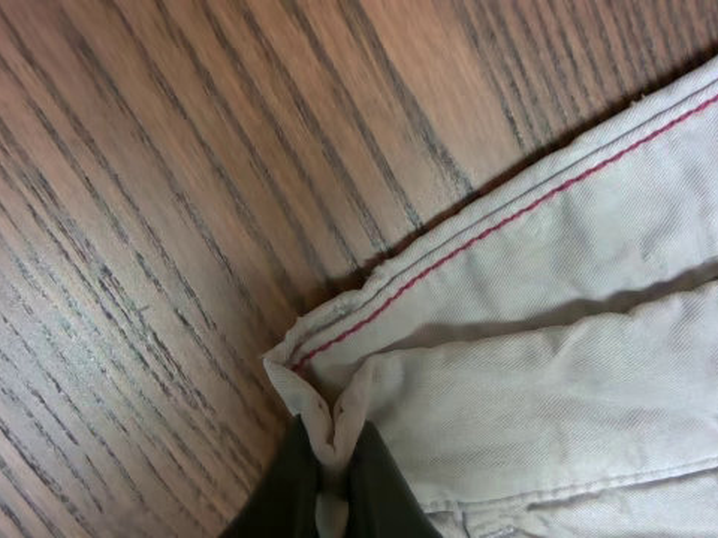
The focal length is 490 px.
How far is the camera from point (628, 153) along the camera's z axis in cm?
9.9

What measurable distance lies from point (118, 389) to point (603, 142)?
110mm

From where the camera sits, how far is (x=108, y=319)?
0.309 ft

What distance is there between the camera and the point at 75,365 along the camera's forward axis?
0.10 meters

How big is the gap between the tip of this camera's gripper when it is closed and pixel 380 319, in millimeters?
26

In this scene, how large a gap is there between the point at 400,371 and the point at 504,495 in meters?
0.04

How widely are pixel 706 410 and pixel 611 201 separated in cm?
5.7

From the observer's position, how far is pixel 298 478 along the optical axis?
6.8 centimetres

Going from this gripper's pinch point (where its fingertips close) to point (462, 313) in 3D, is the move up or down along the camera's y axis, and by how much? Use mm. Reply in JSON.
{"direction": "up", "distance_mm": 25}

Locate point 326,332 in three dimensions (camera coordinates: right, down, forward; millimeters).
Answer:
(-7, 13, 99)

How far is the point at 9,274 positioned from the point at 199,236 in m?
0.04

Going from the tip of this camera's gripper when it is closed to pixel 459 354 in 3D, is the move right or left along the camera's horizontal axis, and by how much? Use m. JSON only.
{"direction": "right", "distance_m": 0.027}

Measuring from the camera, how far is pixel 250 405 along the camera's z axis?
102 mm

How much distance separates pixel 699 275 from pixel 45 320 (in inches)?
5.41

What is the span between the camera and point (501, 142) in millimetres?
97

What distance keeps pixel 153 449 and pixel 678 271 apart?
0.392 ft

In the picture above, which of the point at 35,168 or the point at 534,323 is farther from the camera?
the point at 534,323

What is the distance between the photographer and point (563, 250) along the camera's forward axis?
102mm

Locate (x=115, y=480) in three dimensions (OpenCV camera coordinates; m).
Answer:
(-0.053, 0.046, 0.102)

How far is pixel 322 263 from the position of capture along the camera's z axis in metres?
0.10

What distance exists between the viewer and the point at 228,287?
0.315 ft

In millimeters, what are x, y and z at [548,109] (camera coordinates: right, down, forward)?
(37, -31, 97)

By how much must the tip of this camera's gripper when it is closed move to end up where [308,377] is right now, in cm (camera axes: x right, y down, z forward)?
(-0.5, -1.1, 0.6)
